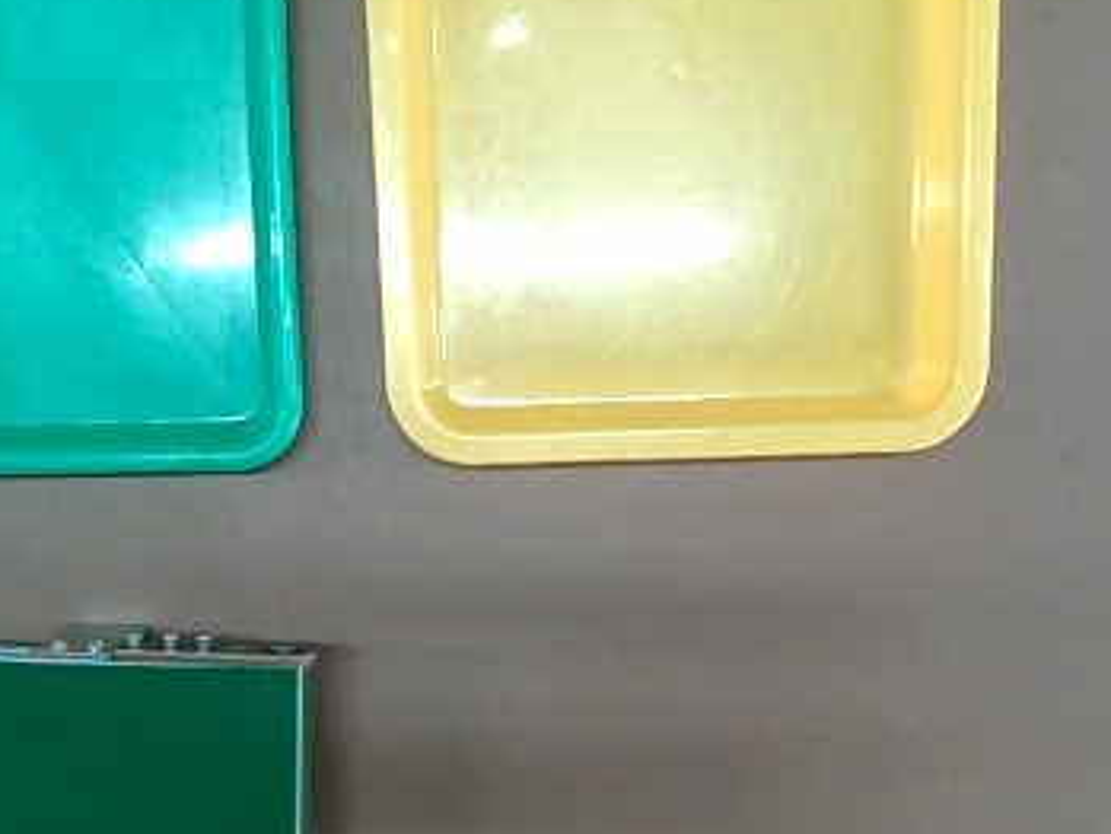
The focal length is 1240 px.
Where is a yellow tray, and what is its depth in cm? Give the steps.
Position in the image: (686, 62)
Edge pixels: (377, 144), (991, 144)
Apparent size = 991 - 377 = 614 px
True size ≈ 26.4 cm
Distance from the camera = focal length · true size / apparent size = 1240 · 26.4 / 614 = 53.3 cm
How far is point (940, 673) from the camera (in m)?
0.588
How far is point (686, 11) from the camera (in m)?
0.535
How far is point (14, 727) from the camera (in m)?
0.508
